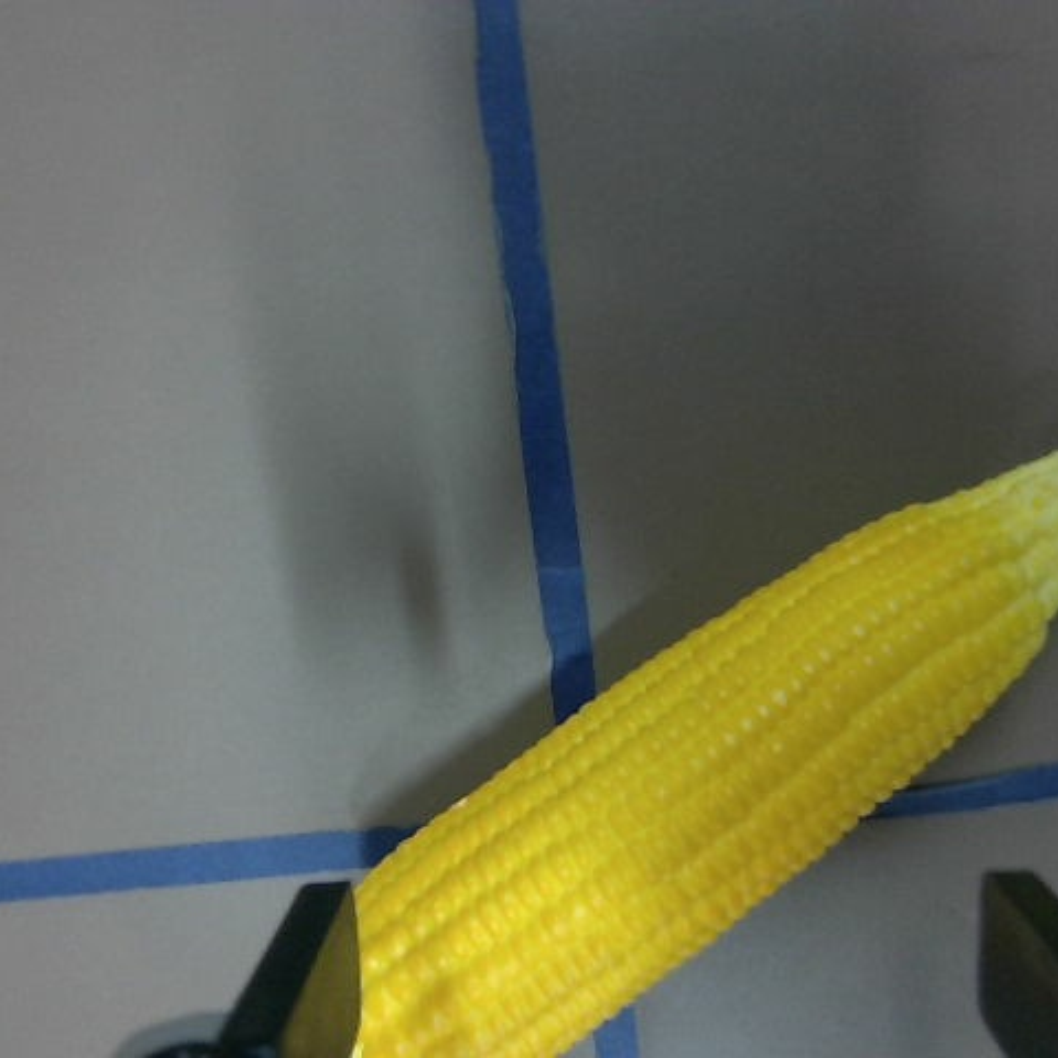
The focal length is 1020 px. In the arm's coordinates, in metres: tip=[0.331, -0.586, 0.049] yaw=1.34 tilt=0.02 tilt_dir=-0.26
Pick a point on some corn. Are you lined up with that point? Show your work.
Corn: at (642, 827)
Spot straight below the gripper: (651, 837)
Gap right in the image ≈ -0.001 m
Gap up in the image ≈ 0.001 m
Image right, in the arm's axes = (cos(yaw), sin(yaw)) = (cos(1.34), sin(1.34)) = (0.229, 0.973)
Image up, in the arm's axes = (-sin(yaw), cos(yaw)) = (-0.973, 0.229)
Move = gap right × image right + gap up × image up = -0.001 × (0.229, 0.973) + 0.001 × (-0.973, 0.229) = (-0.001, -0.001) m
Target = tip + move = (0.331, -0.586) + (-0.001, -0.001) = (0.330, -0.587) m
Distance to move = √((-0.001)² + (-0.001)²) = 0.001 m
Lined up (within 0.02 m)? 0.001 < 0.02, so yes
